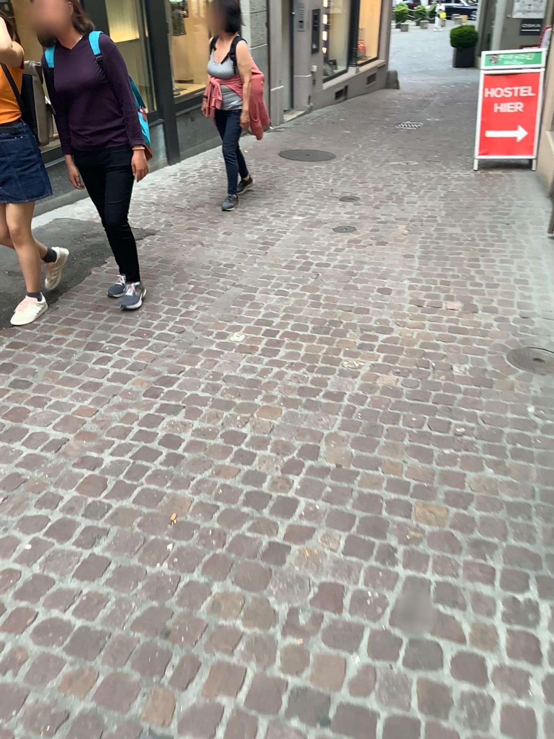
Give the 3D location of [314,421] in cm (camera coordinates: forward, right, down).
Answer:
(258, 16, 25)

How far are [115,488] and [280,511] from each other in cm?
61

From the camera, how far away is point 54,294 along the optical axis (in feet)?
12.4

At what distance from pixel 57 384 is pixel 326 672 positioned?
73.8 inches

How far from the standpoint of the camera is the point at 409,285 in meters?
3.90

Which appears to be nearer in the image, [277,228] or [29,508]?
[29,508]

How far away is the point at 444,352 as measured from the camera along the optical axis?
311cm

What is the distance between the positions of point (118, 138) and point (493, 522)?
8.57ft

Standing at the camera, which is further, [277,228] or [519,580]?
[277,228]

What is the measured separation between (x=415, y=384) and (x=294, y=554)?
119 cm

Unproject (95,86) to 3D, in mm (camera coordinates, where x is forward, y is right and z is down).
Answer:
(3109, -915, -1392)

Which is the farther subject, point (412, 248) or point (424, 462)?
point (412, 248)

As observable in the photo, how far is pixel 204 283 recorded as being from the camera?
3959mm

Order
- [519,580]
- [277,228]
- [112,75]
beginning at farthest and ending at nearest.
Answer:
[277,228]
[112,75]
[519,580]

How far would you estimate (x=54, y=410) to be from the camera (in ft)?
8.79

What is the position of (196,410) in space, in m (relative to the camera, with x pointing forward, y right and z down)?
(2.68, -0.35, 0.21)

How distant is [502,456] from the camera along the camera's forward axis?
234 cm

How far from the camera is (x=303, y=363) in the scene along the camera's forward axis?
3.03 meters

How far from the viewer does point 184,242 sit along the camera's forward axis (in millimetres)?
4613

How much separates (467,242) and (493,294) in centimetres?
96

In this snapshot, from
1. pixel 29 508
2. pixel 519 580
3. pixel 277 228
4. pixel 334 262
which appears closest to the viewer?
pixel 519 580

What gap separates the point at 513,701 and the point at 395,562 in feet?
1.61

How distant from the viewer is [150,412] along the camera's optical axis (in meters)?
2.66
